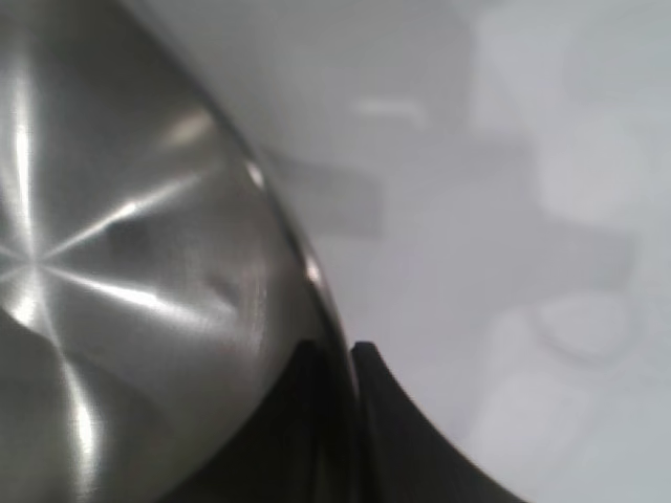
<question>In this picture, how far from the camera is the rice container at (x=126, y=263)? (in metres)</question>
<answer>It's 0.151 m away.</answer>
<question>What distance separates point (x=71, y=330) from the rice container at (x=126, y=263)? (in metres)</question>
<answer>Best guess: 0.025 m.</answer>
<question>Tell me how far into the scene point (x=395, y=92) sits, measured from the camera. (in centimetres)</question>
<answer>Looks like 20.0 cm.</answer>
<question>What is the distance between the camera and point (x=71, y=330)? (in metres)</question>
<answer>Around 0.153 m.</answer>
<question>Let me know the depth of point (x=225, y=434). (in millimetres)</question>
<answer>154 mm.</answer>
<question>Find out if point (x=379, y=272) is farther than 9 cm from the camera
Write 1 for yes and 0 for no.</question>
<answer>1</answer>
